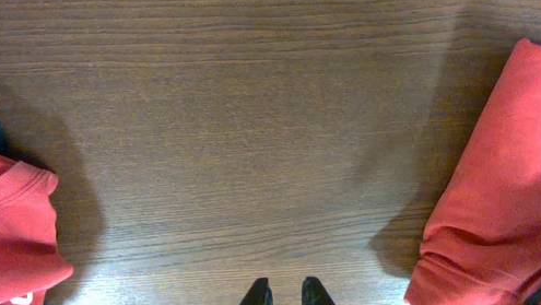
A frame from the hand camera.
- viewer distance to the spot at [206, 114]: 11.2 inches
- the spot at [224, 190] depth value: 11.8 inches
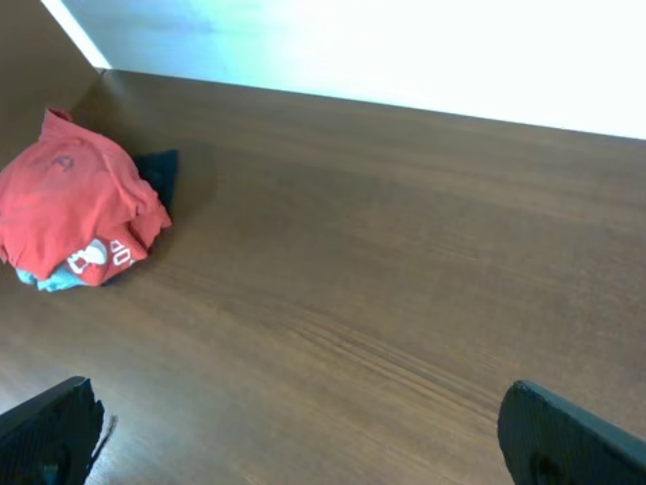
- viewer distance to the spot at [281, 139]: 29.9 inches
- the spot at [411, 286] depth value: 22.3 inches
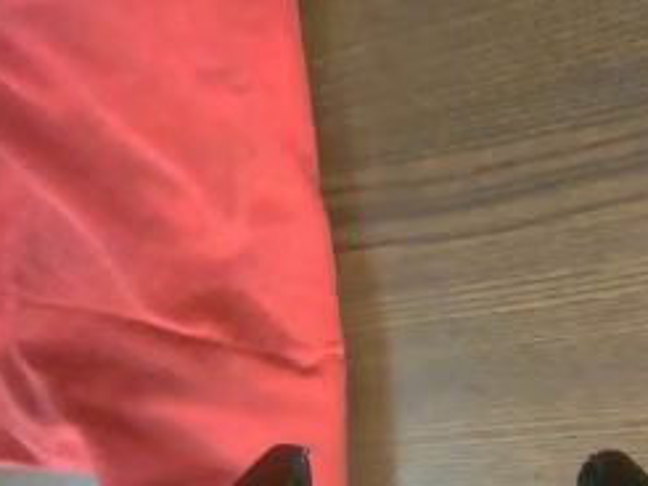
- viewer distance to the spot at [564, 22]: 9.7 inches
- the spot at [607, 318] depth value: 10.5 inches
